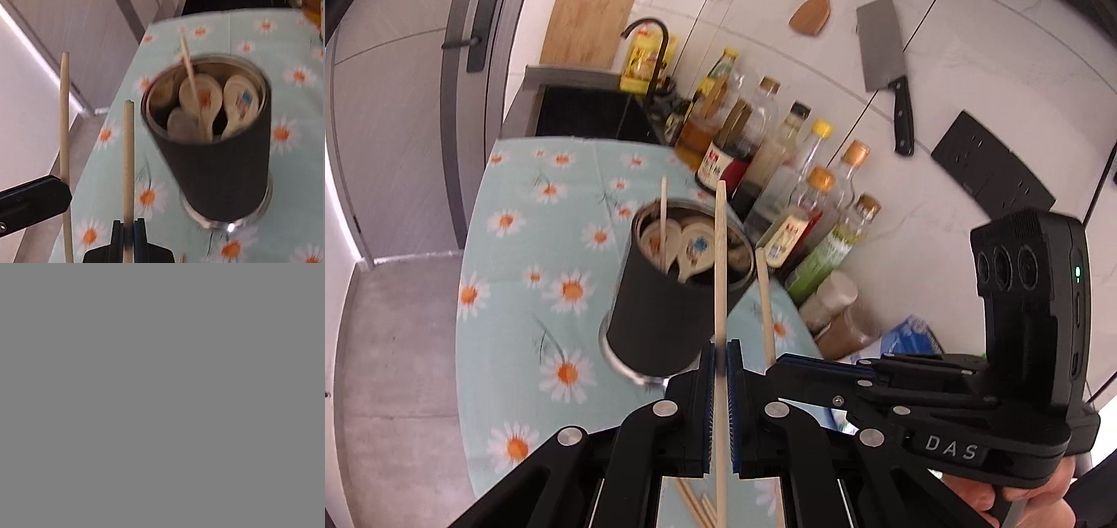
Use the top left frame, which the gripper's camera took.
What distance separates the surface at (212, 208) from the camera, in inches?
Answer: approx. 10.0 in
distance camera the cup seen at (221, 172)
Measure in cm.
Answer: approx. 19.3 cm
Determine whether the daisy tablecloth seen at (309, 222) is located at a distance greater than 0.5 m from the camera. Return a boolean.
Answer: false
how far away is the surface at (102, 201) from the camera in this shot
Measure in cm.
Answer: approx. 36.0 cm
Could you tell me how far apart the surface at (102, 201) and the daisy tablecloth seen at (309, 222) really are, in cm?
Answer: approx. 28.4 cm
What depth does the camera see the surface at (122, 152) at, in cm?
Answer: approx. 41.0 cm
